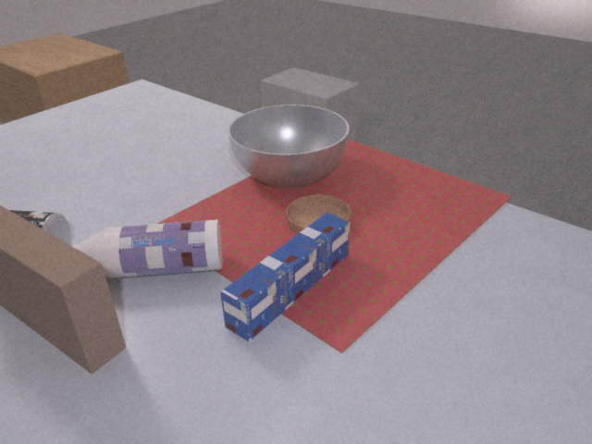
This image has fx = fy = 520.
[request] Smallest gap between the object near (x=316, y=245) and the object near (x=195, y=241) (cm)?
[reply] 6
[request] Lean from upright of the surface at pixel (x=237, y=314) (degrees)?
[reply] 0
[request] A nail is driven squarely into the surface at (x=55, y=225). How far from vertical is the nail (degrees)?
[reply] 89
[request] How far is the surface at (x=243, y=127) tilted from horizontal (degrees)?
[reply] 81
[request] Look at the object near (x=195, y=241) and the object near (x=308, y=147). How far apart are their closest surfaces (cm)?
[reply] 14
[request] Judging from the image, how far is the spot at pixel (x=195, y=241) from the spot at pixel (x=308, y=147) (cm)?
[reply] 36
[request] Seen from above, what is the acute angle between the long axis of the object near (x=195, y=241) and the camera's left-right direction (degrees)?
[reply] 6
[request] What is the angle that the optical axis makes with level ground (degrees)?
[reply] 34
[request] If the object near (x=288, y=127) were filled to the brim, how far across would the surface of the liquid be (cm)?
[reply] 19
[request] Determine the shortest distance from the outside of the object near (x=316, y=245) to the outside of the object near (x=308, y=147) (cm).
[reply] 12
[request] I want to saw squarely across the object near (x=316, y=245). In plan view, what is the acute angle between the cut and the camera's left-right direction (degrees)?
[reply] 39
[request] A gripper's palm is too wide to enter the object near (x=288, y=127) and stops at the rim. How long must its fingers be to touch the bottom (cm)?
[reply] 8
